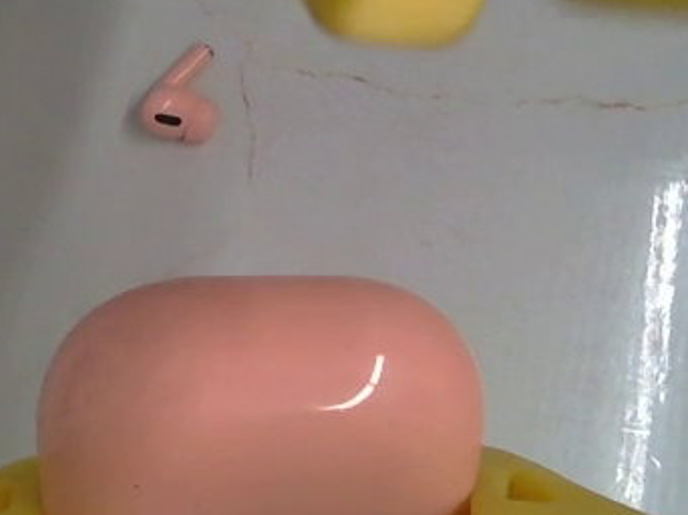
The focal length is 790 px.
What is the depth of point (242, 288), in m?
0.076
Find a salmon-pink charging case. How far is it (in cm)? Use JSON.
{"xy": [258, 443], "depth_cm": 6.8}
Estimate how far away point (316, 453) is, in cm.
6.9
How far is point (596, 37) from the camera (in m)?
0.237
